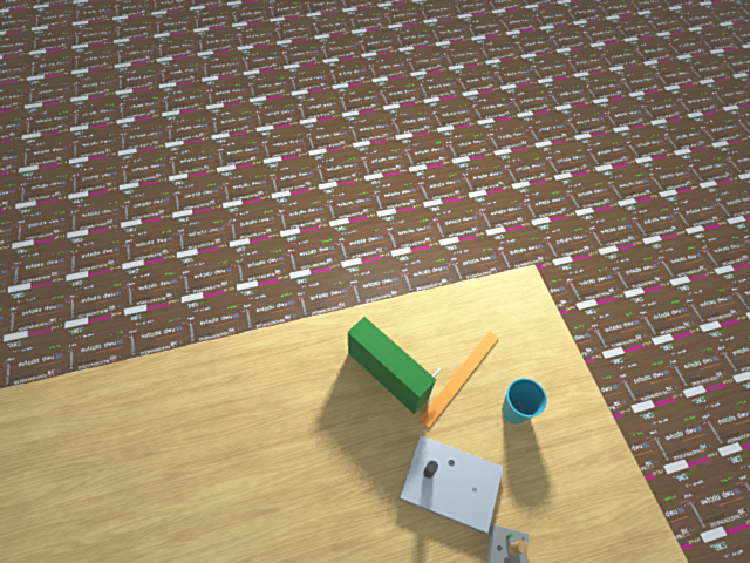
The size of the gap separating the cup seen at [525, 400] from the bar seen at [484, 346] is 8.3 cm.
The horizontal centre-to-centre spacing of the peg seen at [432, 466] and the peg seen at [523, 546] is 18.3 cm.
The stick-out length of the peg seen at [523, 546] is 6.0 cm.
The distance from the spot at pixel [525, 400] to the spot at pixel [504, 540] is 25.8 cm.
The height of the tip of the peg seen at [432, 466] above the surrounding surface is 5.7 cm.
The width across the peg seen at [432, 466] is 2.0 cm.
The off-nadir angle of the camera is 31 degrees.
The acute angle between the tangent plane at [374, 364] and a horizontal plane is 89 degrees.
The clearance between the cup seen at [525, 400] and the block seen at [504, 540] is 18.7 cm.
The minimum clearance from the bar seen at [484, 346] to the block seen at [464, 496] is 2.5 cm.
